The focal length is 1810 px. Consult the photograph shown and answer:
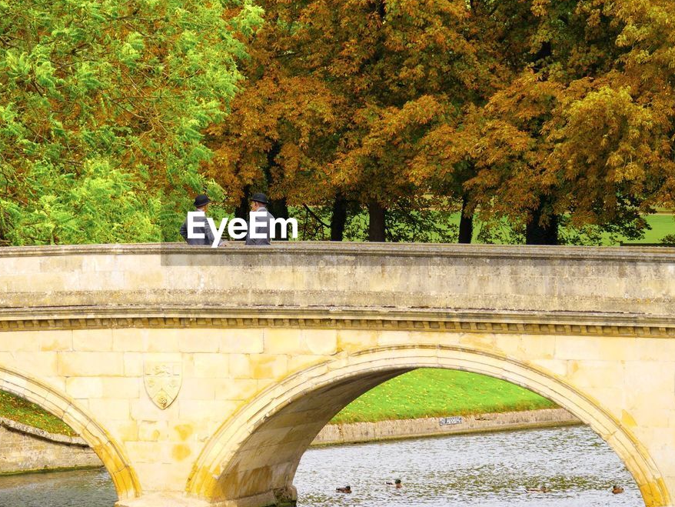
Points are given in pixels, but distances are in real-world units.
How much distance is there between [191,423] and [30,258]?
12.0 feet

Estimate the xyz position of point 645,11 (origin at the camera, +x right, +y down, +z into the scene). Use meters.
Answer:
(5.82, -4.57, 34.12)

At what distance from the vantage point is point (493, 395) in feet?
149

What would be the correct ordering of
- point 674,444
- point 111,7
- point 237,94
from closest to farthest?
point 674,444
point 111,7
point 237,94

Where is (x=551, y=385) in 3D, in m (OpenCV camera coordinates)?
(3.11, 1.91, 26.31)

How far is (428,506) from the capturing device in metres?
31.3

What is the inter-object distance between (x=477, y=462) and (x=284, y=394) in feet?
34.8

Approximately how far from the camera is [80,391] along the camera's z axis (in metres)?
28.1

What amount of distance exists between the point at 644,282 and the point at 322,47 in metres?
16.0

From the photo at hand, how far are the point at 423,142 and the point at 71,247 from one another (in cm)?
1189

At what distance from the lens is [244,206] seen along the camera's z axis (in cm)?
4302

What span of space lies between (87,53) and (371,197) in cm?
865

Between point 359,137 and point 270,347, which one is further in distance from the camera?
point 359,137

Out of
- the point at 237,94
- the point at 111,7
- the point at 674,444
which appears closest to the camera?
the point at 674,444

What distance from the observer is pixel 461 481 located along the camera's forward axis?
112 feet

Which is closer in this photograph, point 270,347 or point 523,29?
point 270,347

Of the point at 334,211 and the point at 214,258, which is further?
the point at 334,211

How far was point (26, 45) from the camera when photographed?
3385 centimetres

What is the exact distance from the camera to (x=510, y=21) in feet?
130

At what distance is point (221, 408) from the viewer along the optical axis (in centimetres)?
2763

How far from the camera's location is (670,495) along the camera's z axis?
2608 centimetres

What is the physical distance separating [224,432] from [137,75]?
1073cm

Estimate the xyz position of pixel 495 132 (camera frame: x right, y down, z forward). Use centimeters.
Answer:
(322, -246, 3677)
